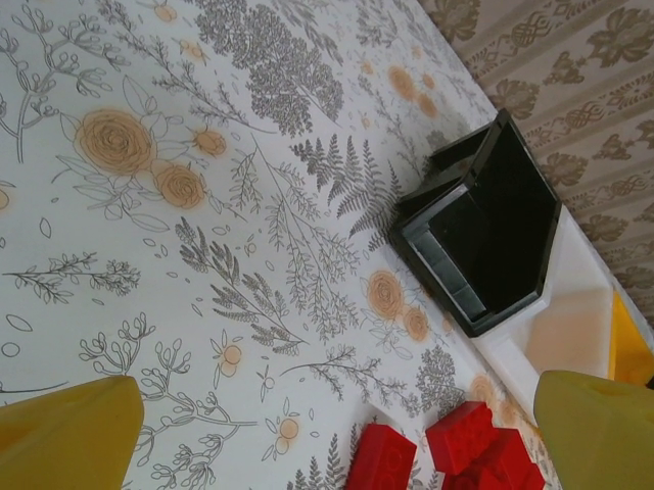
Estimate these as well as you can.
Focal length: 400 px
- The white bin near x=556, y=317 sits toward which compass direction, west or east, if this photo was taken with the camera level and looking north?
= east
- Which side border of the image, left or right, has less space between it and the black bin near x=489, y=230?
= right
